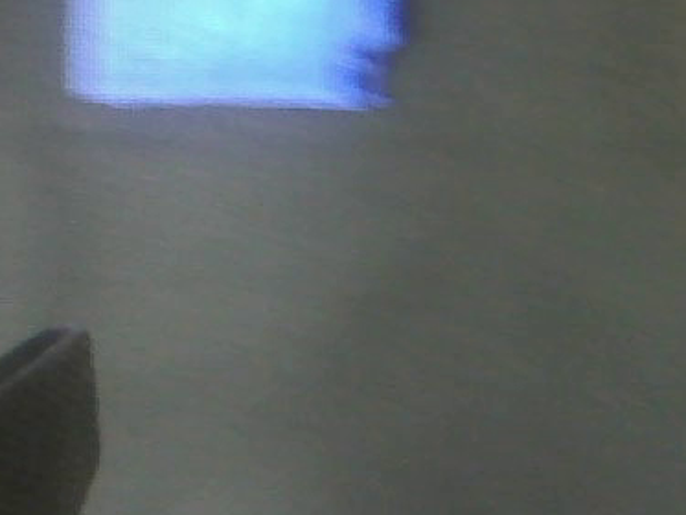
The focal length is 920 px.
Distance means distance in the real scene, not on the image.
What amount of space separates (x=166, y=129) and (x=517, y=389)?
24.7 cm

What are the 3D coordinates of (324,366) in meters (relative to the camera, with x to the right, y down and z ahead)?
(-0.009, 0.055, 0.477)

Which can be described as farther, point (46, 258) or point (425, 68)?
point (46, 258)

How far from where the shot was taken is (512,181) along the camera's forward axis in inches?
17.04

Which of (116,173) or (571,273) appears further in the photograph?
(116,173)

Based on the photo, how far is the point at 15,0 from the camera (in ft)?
1.936

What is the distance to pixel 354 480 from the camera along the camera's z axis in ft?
1.531

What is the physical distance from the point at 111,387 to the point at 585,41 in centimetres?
31.8

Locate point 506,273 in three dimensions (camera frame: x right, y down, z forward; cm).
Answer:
(7.7, 0.8, 43.3)

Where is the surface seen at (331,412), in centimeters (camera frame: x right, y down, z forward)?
(-0.5, 7.7, 47.4)

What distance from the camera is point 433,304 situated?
0.450 m

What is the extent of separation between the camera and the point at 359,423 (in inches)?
18.36

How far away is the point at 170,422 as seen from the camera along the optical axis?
51.9 centimetres

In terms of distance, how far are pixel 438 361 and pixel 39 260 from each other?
0.258 m

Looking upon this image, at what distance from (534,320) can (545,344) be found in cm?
1.2

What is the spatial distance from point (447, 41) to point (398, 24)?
1.14 inches

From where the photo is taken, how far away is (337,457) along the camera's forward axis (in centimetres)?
47.1

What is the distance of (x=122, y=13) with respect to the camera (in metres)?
0.533

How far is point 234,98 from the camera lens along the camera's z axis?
499mm

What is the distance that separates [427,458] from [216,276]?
0.151m

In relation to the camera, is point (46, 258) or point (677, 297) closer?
point (677, 297)
